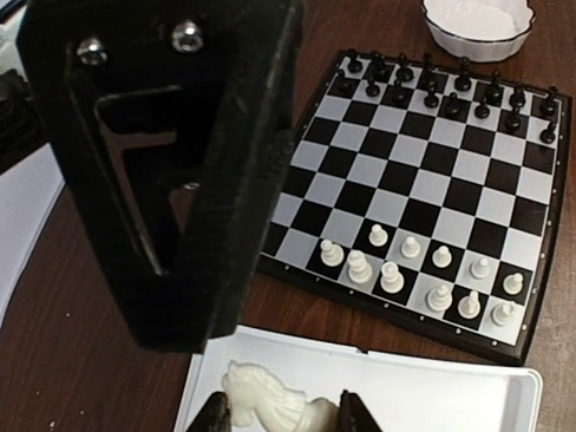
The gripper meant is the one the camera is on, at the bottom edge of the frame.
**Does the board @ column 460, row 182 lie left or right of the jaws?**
Right

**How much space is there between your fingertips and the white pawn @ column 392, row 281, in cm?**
22.0 centimetres

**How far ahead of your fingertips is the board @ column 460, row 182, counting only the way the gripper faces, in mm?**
253 millimetres

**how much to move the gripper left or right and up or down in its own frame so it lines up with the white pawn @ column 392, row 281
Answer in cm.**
8.3 centimetres to the right and 8.9 centimetres down

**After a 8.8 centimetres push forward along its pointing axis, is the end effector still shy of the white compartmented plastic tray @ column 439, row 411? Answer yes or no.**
Yes

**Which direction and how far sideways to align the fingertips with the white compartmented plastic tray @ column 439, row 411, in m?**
0.122 metres to the right

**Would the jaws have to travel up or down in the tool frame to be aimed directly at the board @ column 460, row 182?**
Down

